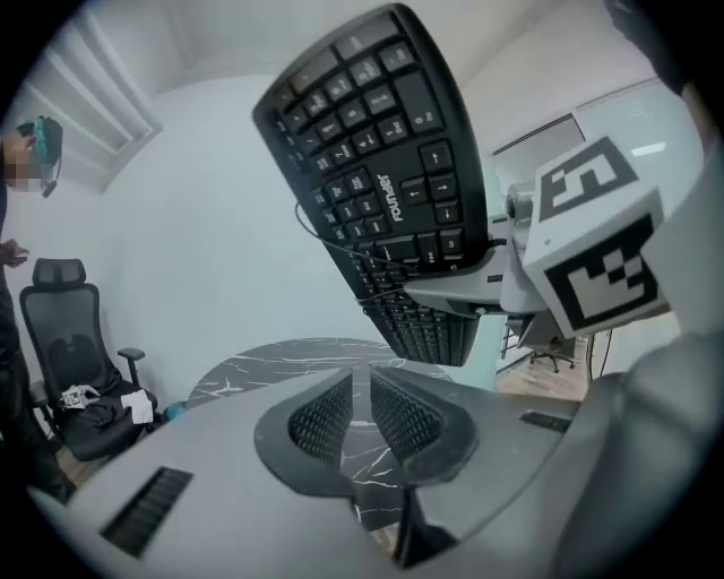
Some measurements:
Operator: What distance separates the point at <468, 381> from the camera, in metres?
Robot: 1.020
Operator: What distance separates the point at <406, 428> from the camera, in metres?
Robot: 0.057
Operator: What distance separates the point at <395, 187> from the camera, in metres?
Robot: 0.121
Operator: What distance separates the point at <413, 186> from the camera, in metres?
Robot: 0.117
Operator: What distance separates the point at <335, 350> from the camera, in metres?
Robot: 0.714
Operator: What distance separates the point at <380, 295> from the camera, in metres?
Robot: 0.202
